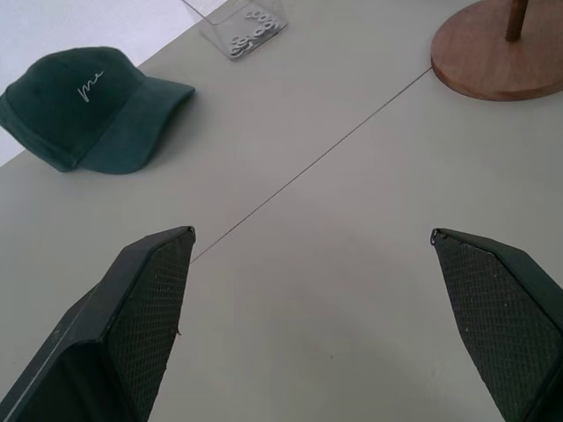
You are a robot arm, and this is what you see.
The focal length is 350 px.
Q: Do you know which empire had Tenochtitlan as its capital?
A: The Aztec Empire
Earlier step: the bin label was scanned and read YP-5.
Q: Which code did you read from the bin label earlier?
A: The bin label read YP-5.
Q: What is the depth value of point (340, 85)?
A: About 371 mm.
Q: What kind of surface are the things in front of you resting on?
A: A plain, light grey tabletop with a thin seam
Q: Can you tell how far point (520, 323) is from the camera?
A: Depth: 66 mm.
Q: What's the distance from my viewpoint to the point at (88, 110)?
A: I'd say 435 mm.
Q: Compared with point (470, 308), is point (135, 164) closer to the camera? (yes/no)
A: No.
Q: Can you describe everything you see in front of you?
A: A dark green cap with light script on its front lies at the upper left, near a clear container holding small grey pieces. At the upper right is a round brown wooden base with a post rising from it. My two dark gripper fingers are open at the lower corners, with nothing between them.
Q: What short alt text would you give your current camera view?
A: Open gripper above a table with a cap
